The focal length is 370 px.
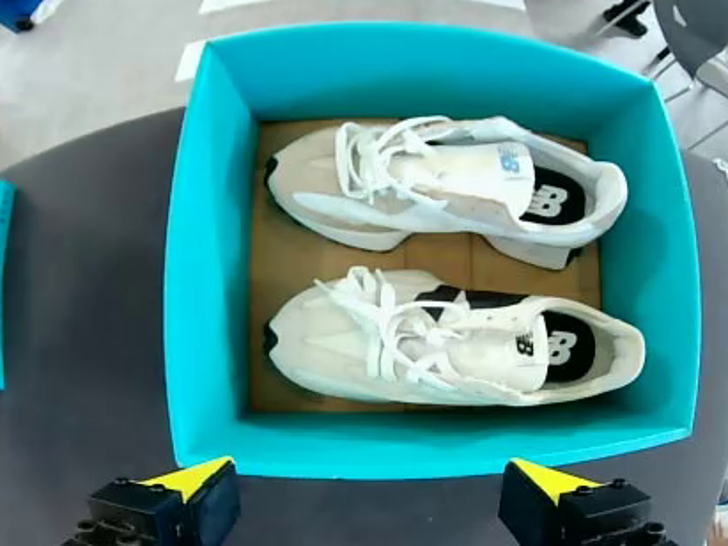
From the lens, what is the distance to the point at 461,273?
1.097ft

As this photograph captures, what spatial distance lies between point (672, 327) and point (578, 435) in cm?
12.2

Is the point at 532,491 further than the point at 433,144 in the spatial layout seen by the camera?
No

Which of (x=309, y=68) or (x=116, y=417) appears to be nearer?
(x=309, y=68)

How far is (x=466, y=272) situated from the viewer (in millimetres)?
335

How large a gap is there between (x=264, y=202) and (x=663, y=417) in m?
0.404

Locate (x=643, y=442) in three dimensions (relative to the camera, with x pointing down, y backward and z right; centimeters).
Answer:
(10.9, -18.5, 19.5)

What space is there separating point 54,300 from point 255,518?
0.355 metres

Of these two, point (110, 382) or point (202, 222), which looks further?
point (110, 382)

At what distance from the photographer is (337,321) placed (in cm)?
25.7

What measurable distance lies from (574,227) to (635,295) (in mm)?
107

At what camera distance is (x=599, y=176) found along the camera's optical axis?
24.2 cm

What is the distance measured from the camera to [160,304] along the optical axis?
0.340 meters

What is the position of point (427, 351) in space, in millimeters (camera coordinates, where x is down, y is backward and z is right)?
(51, -237, 42)

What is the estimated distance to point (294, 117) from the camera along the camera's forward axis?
35.0 centimetres

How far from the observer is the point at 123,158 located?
36.5cm

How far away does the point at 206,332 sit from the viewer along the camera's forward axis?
23.9 centimetres

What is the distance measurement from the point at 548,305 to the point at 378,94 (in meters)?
0.229

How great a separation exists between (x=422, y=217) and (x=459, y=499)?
27.0cm

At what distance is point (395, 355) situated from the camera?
0.234 meters

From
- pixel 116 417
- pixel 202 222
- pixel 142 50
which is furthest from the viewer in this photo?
pixel 142 50

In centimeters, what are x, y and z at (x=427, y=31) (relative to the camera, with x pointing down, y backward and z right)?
(-17.7, -22.6, 4.4)

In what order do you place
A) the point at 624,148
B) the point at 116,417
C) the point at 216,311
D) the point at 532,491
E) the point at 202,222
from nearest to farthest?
the point at 532,491 → the point at 202,222 → the point at 216,311 → the point at 624,148 → the point at 116,417
